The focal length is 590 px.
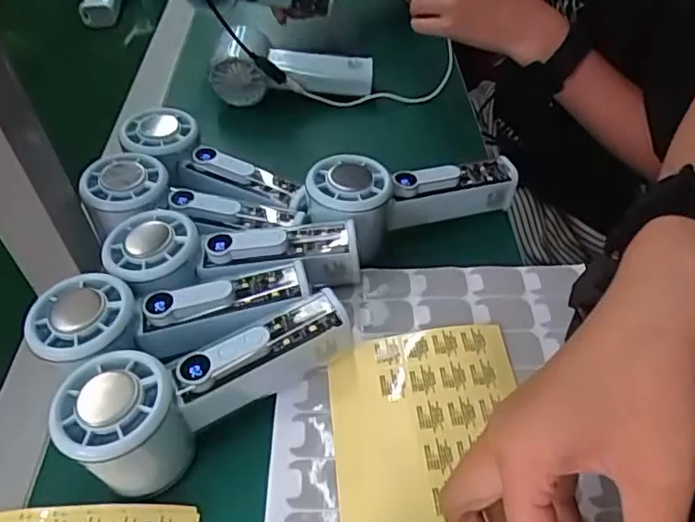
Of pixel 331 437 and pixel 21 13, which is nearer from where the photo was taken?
pixel 331 437

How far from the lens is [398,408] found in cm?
31.9

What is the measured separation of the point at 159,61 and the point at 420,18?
1.269 feet

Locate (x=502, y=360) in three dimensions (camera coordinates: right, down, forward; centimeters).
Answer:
(8.9, 5.7, 33.7)

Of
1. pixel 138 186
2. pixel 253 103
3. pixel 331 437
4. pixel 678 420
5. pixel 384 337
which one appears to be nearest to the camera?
pixel 678 420

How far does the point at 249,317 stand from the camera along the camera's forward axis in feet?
1.103

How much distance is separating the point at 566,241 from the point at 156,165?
0.474 metres

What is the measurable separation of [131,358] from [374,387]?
131 mm

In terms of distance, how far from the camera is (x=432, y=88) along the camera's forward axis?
559 mm

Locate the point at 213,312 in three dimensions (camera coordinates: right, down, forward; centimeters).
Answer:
(-7.6, 2.9, 33.0)

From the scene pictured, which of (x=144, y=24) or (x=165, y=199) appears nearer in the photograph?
(x=165, y=199)

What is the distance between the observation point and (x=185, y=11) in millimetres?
620

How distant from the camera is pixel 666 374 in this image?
20.5 cm

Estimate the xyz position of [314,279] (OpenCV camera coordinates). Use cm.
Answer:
(-2.1, 1.2, 37.0)

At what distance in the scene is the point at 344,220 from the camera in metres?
0.372

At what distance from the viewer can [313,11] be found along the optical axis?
0.616 metres

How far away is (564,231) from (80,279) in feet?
1.739

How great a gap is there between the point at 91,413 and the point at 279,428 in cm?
9.5

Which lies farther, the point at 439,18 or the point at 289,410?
the point at 439,18

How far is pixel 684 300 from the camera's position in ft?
0.692

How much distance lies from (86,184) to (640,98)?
0.457 meters

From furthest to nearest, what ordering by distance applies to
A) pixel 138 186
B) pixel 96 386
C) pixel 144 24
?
1. pixel 144 24
2. pixel 138 186
3. pixel 96 386

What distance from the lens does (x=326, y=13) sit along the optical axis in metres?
0.629
